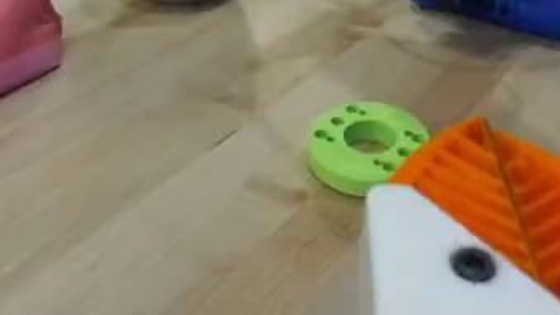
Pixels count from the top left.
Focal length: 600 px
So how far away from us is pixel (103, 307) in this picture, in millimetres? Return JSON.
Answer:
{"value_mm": 355}
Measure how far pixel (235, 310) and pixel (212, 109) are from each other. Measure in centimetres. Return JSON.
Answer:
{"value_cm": 19.6}
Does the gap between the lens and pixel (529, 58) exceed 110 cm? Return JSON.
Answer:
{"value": false}
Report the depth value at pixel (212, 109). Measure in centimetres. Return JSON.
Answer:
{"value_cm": 49.4}
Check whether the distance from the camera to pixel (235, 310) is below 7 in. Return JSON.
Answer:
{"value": false}
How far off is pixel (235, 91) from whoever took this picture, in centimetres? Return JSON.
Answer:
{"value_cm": 51.4}
